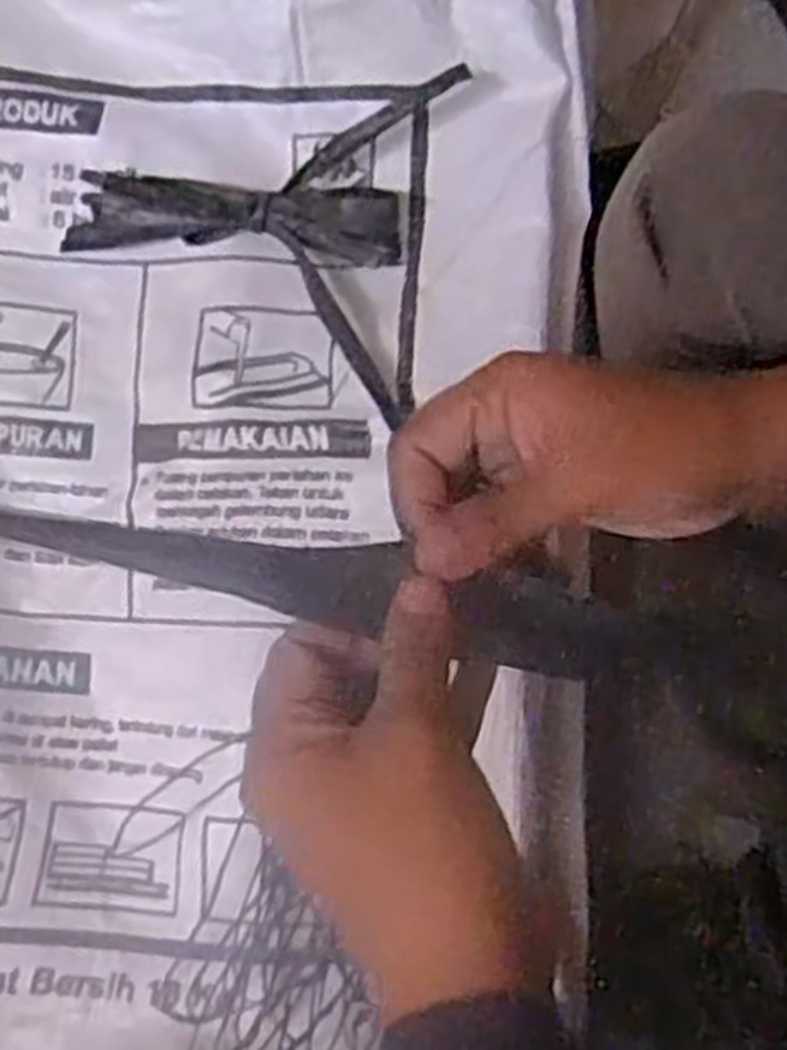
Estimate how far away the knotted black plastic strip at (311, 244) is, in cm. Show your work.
Endpoints: (60, 247), (421, 247)
Actual span ≈ 17.6 cm
Apparent span = 421 − 60 = 361 px
Focal length ≈ 1100 px
Depth = focal length × actual span / apparent span = 1100 × 17.6 / 361 = 53.6 cm
